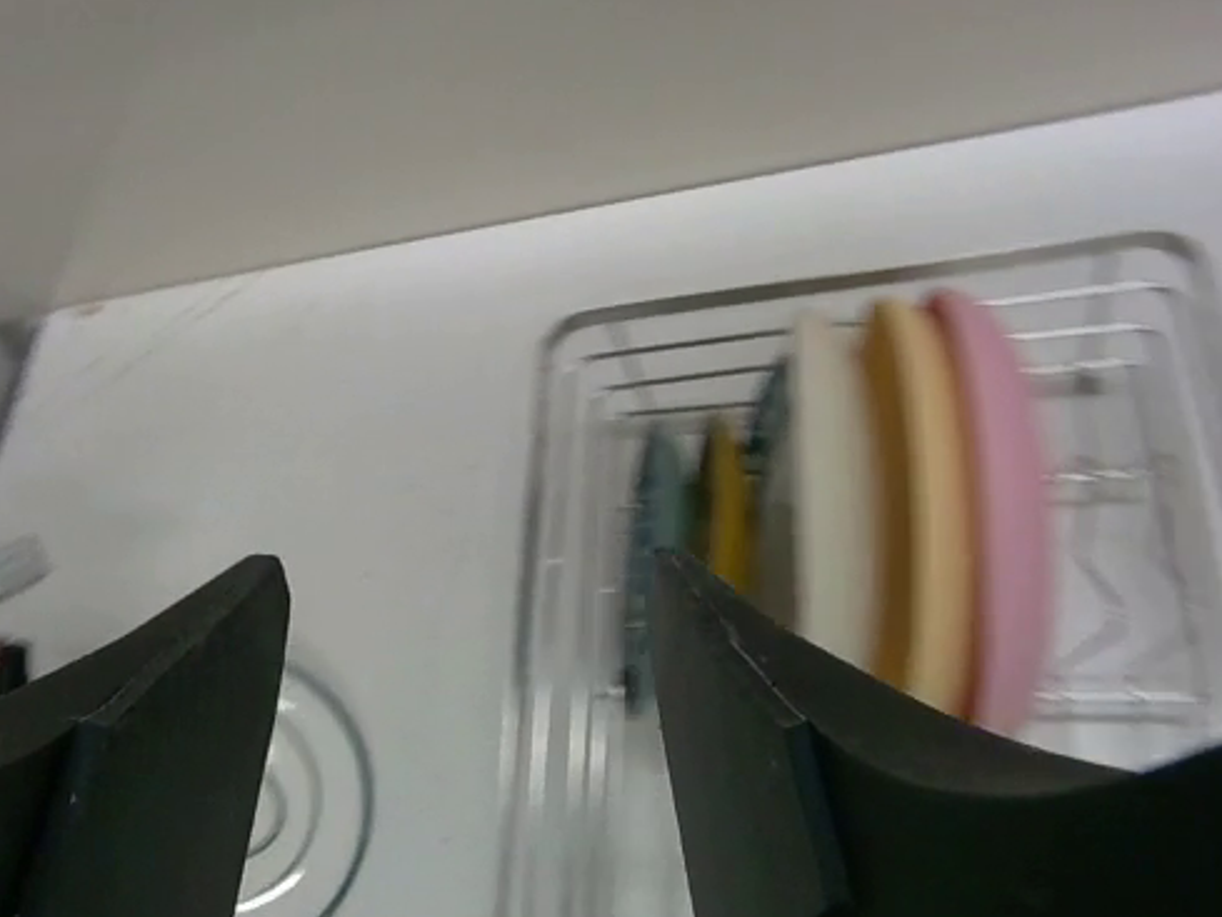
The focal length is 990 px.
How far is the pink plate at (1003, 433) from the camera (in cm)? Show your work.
Physical size ≈ 14.9 cm
Edge pixels: (979, 304), (1020, 725)
Size in pixels = √((1020 − 979)² + (725 − 304)²) = 423 px
Distance from the camera = focal length × physical size / size in pixels = 990 × 14.9 / 423 = 34.9 cm
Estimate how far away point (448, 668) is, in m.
0.595
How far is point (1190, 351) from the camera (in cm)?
50.9
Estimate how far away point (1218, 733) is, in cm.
43.4
